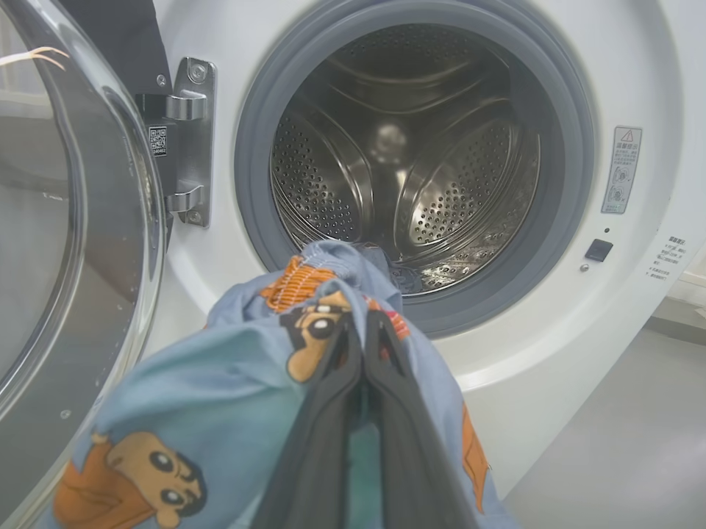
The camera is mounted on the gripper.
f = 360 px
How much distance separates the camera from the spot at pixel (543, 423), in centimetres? Depth: 46 centimetres.
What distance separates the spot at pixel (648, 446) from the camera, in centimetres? I'd say 78 centimetres.
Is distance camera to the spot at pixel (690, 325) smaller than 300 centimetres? Yes
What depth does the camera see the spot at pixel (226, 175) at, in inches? Around 13 inches.
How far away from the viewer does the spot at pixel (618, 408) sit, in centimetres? Close to 88 centimetres.
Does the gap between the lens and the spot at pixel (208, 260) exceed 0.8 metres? No
